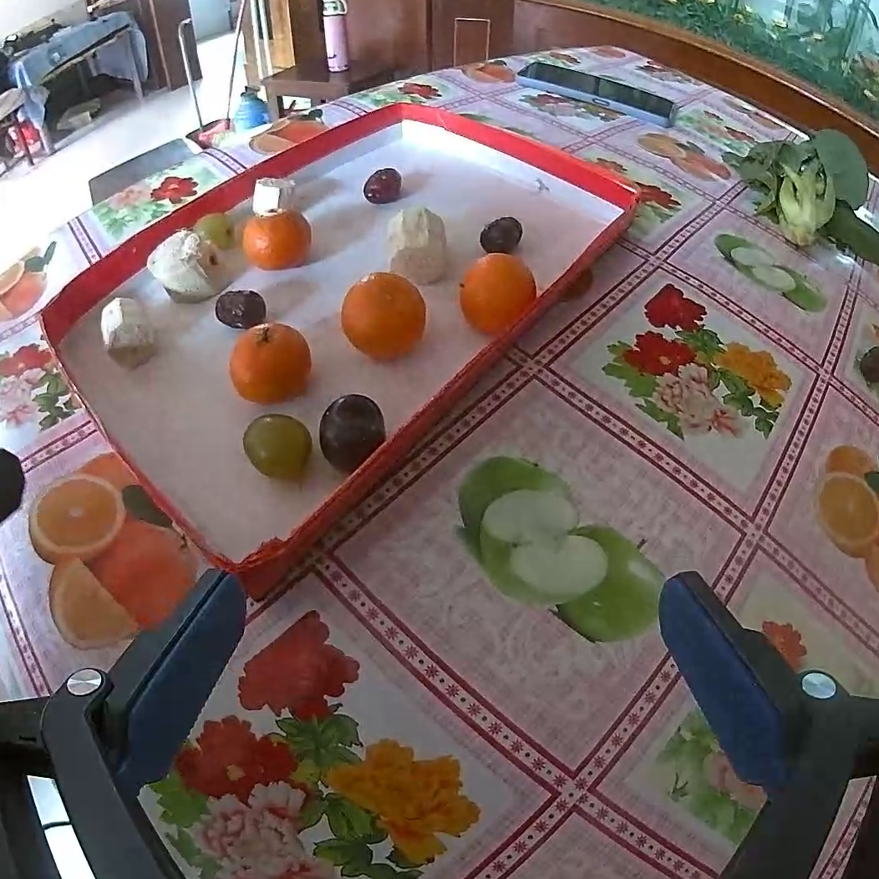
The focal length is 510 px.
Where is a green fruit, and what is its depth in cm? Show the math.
Location: (278, 446)
Edge pixels: (277, 414), (277, 480)
Size in pixels = 480 - 414 = 66 px
Actual size: about 2.4 cm
Depth = focal length * actual size / size in pixels = 510 * 2.4 / 66 = 18.5 cm
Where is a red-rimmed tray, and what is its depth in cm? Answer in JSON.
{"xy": [427, 419], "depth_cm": 18.1}
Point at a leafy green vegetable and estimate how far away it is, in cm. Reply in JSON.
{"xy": [807, 185], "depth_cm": 29.3}
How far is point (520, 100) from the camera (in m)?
0.412
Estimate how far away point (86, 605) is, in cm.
14.8
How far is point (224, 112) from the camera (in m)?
2.158
